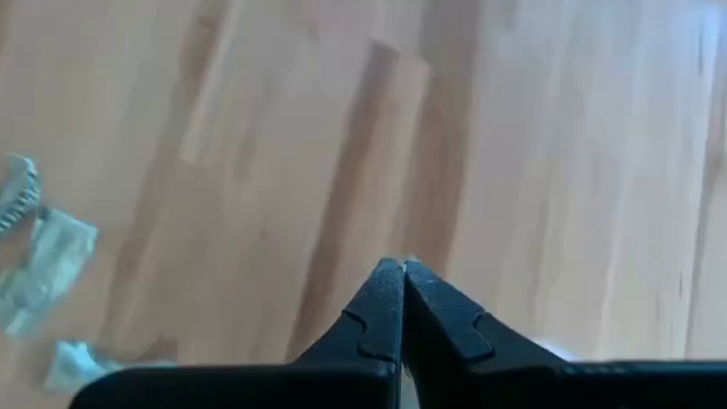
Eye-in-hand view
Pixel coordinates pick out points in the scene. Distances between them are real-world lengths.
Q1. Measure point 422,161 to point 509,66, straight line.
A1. 10.5 cm

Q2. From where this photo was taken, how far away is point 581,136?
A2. 31.6 cm

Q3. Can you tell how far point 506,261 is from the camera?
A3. 28.4 cm

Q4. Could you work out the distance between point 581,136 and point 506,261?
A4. 11.9 cm

